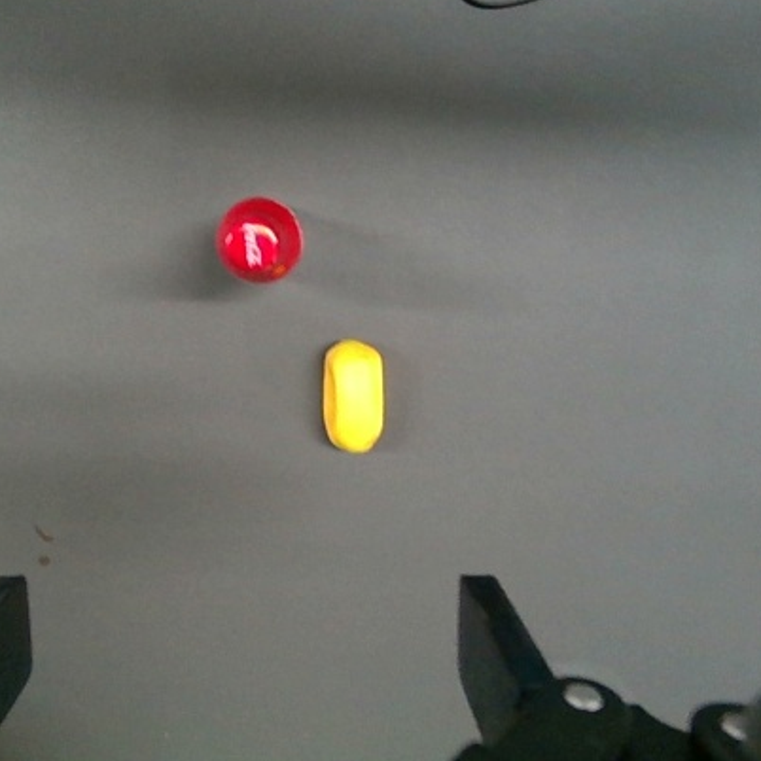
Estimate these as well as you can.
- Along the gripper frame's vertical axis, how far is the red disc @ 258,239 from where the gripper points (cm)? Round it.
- 8 cm up
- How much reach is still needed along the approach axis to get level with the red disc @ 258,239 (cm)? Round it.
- around 22 cm
